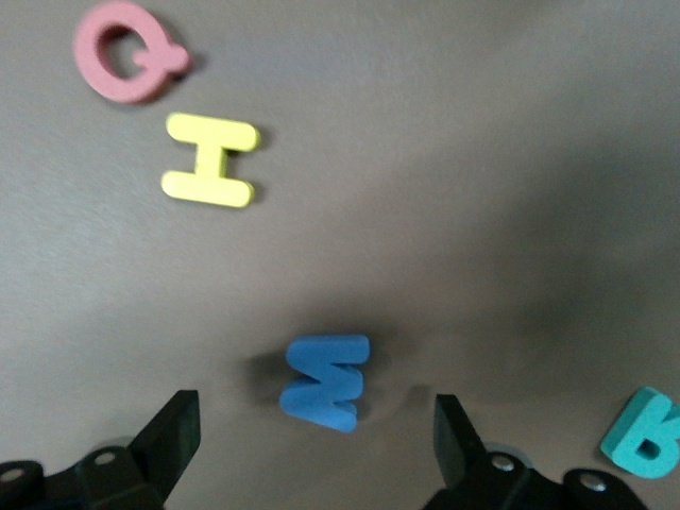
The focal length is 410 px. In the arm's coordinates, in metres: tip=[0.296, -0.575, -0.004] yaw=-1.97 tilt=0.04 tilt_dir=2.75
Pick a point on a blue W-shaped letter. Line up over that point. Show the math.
Blue W-shaped letter: pixel (317, 398)
Where the gripper would land: (317, 415)
Error right in the image ≈ 0.000 m
Error up in the image ≈ 0.009 m
Image right, in the arm's axes = (cos(yaw), sin(yaw)) = (cos(-1.97), sin(-1.97)) = (-0.389, -0.921)
Image up, in the arm's axes = (-sin(yaw), cos(yaw)) = (0.921, -0.389)
Move = error right × image right + error up × image up = 0.000 × (-0.389, -0.921) + 0.009 × (0.921, -0.389) = (0.008, -0.004) m
New position = tip + move = (0.296, -0.575) + (0.008, -0.004) = (0.304, -0.579) m
Distance to move = √(0.008² + (-0.004)²) = 0.009 m
Lined up already (within 0.02 m)? 0.009 < 0.02, so yes
